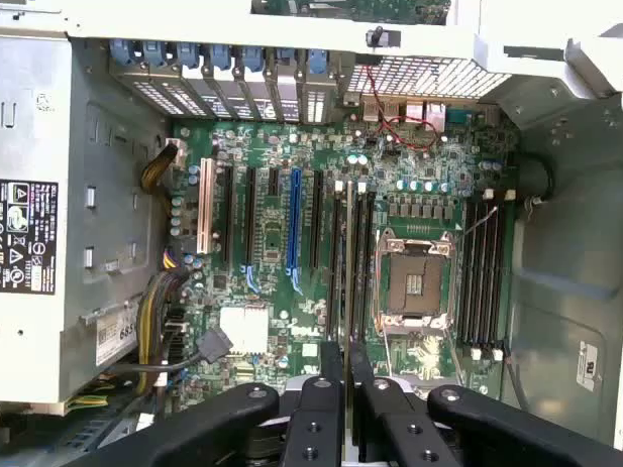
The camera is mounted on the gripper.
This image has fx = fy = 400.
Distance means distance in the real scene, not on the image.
I'd like to know the distance between point <15, 404> and point <567, 328>. A rough figure will do.
Answer: 40 centimetres.
Which is closer: point <129, 13>, point <15, 404>?
Answer: Point <129, 13>.
what is distance of point <183, 201> to the camera
A rough figure will do.
Answer: 36 centimetres.
